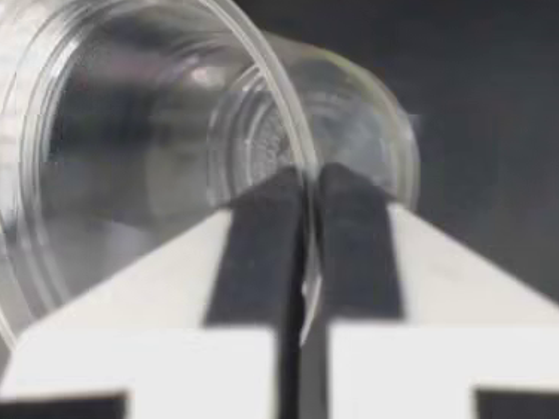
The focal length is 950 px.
> Less than 50 millimeters between the lens and pixel (66, 349)? True or false?
false
> Less than 500 millimeters between the lens and pixel (411, 125)? True or false?
true
> Less than 100 millimeters between the lens and pixel (528, 202)? True or false?
false
> Less than 100 millimeters between the lens and pixel (480, 149)? True or false?
false
